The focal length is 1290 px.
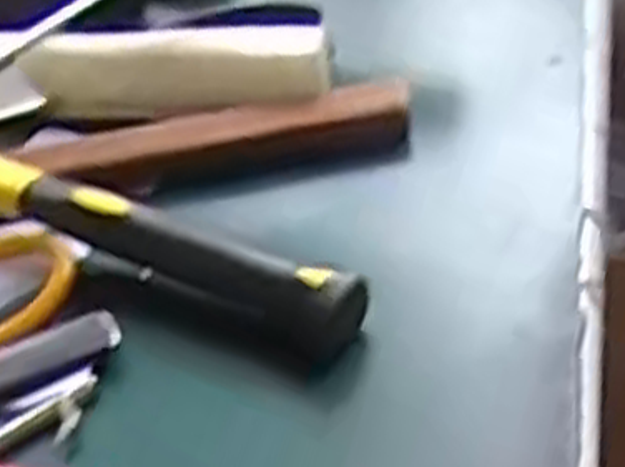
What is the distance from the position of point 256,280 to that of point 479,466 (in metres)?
0.10

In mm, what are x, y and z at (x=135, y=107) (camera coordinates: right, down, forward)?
(-78, -55, 575)

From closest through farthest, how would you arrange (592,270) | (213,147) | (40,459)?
1. (40,459)
2. (592,270)
3. (213,147)

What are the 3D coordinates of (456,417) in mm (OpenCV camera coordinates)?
(46, 60, 414)

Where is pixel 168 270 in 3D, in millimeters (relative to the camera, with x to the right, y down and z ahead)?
(-52, 13, 469)

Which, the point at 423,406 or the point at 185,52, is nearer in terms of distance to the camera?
the point at 423,406

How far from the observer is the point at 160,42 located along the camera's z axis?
0.55 metres

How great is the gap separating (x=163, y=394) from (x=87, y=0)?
0.25m

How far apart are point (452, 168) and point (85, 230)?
17.2 cm

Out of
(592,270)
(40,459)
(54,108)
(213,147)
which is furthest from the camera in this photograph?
(54,108)

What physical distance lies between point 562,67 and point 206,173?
161 millimetres

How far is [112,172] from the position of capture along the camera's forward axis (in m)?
0.53

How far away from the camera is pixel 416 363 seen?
0.44 metres

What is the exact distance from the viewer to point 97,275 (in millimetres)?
481

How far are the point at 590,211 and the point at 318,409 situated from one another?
141 millimetres

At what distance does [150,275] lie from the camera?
0.47 m

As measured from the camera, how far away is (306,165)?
537 millimetres

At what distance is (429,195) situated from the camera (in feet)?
1.82

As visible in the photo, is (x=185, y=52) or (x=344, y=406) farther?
(x=185, y=52)

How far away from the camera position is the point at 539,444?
0.40m

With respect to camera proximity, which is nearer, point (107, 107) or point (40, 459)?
point (40, 459)

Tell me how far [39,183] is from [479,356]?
0.598ft

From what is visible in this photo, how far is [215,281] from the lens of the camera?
0.46m
